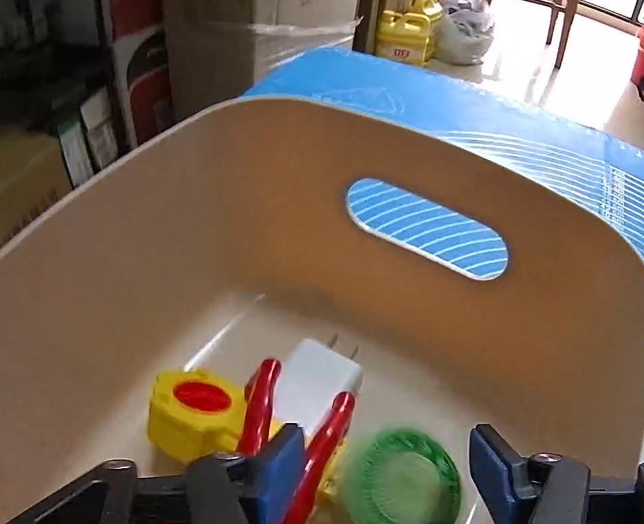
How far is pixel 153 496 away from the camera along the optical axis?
82mm

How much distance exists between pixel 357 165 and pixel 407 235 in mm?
118

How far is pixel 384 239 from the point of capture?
240 mm

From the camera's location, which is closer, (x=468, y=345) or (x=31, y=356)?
(x=31, y=356)

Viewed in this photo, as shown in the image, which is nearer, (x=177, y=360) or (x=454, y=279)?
(x=454, y=279)

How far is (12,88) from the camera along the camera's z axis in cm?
85.9

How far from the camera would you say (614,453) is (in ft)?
0.41

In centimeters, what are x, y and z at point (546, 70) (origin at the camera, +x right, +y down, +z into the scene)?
(84.0, -77.1, 172.5)

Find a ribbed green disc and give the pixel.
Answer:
(405,491)

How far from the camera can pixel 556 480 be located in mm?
77

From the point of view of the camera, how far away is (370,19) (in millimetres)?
1180

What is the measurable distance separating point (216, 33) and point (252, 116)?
78.6 centimetres

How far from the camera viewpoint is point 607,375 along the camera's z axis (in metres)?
0.16

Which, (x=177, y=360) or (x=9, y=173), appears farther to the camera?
(x=9, y=173)

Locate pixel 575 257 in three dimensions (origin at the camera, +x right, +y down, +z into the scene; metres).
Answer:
(0.101, -0.003, 0.184)

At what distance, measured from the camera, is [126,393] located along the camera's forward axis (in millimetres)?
227

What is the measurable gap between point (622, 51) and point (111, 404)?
271.7cm

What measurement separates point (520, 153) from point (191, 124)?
0.31 metres
